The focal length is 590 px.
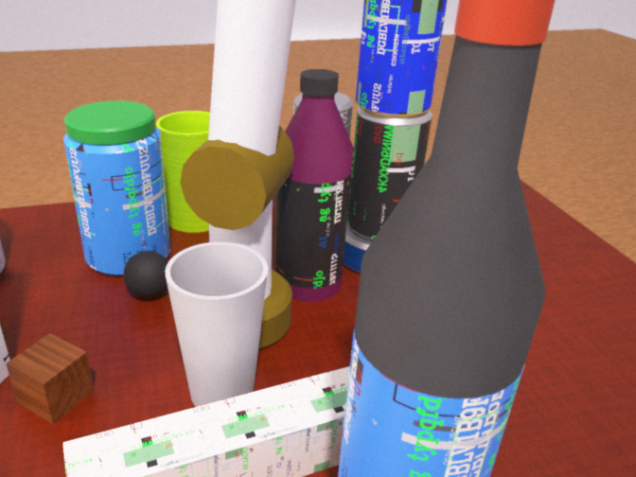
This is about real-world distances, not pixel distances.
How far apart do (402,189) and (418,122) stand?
2.45 inches

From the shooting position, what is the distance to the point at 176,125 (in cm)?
63.5

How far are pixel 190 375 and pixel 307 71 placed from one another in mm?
249

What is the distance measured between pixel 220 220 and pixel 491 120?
25.3 cm

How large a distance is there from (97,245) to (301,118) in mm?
226

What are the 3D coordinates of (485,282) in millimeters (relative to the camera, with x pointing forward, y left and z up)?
(223, -62, -16)

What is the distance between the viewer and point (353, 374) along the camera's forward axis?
0.28 m

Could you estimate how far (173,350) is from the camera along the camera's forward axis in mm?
475

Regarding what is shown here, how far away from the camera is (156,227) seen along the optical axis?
55.0 centimetres

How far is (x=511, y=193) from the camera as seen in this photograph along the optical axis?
8.77 inches

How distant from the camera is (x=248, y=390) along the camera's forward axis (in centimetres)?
42.1

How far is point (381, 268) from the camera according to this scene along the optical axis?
0.791 ft

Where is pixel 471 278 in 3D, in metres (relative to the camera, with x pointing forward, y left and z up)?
(0.223, -0.056, -0.015)

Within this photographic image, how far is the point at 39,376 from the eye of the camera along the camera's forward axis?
390 mm

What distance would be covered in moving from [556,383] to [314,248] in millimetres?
217

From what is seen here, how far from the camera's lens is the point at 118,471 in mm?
322

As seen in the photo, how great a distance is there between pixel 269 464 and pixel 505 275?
209 mm

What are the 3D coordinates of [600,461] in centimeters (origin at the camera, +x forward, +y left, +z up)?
(41.0, -18.8, -14.9)
